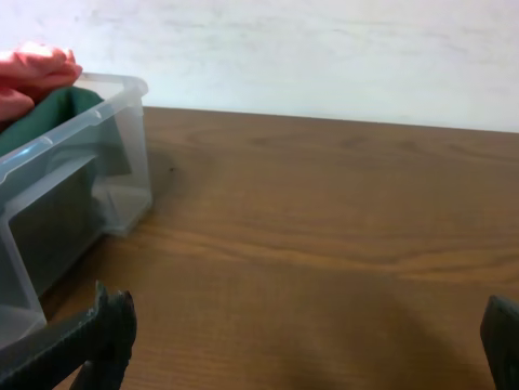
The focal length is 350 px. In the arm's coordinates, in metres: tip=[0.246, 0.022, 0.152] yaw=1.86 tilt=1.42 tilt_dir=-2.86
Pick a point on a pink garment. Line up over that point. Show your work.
Pink garment: pixel (12, 80)
Where the gripper would land: below the picture
Offset right in the picture ~ -0.239 m
Offset up in the picture ~ 0.223 m
Picture right, in the arm's axes = (cos(yaw), sin(yaw)) = (cos(1.86), sin(1.86)) = (-0.285, 0.958)
Picture up, in the arm's axes = (-sin(yaw), cos(yaw)) = (-0.958, -0.285)
Move = offset right * picture right + offset up * picture up = -0.239 * (-0.285, 0.958) + 0.223 * (-0.958, -0.285) = (-0.146, -0.293) m
New position = tip + move = (0.246, 0.022) + (-0.146, -0.293) = (0.100, -0.271) m
Distance to move = sqrt((-0.146)**2 + (-0.293)**2) = 0.327 m
Lined up before moving (within 0.02 m)? 0.327 >= 0.02, so no
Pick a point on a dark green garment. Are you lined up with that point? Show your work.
Dark green garment: pixel (69, 101)
Where the gripper would land: below the picture
Offset right in the picture ~ -0.211 m
Offset up in the picture ~ 0.240 m
Picture right, in the arm's axes = (cos(yaw), sin(yaw)) = (cos(1.86), sin(1.86)) = (-0.285, 0.958)
Picture up, in the arm's axes = (-sin(yaw), cos(yaw)) = (-0.958, -0.285)
Move = offset right * picture right + offset up * picture up = -0.211 * (-0.285, 0.958) + 0.240 * (-0.958, -0.285) = (-0.170, -0.271) m
New position = tip + move = (0.246, 0.022) + (-0.170, -0.271) = (0.076, -0.249) m
Distance to move = sqrt((-0.170)**2 + (-0.271)**2) = 0.320 m
Lined up (within 0.02 m)? 0.320 >= 0.02, so no
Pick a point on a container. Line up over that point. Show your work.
Container: pixel (60, 194)
Where the gripper would land: below the picture
Offset right in the picture ~ -0.198 m
Offset up in the picture ~ 0.169 m
Picture right, in the arm's axes = (cos(yaw), sin(yaw)) = (cos(1.86), sin(1.86)) = (-0.285, 0.958)
Picture up, in the arm's axes = (-sin(yaw), cos(yaw)) = (-0.958, -0.285)
Move = offset right * picture right + offset up * picture up = -0.198 * (-0.285, 0.958) + 0.169 * (-0.958, -0.285) = (-0.105, -0.238) m
New position = tip + move = (0.246, 0.022) + (-0.105, -0.238) = (0.141, -0.216) m
Distance to move = sqrt((-0.105)**2 + (-0.238)**2) = 0.260 m
Lined up before moving (within 0.02 m)? 0.260 >= 0.02, so no
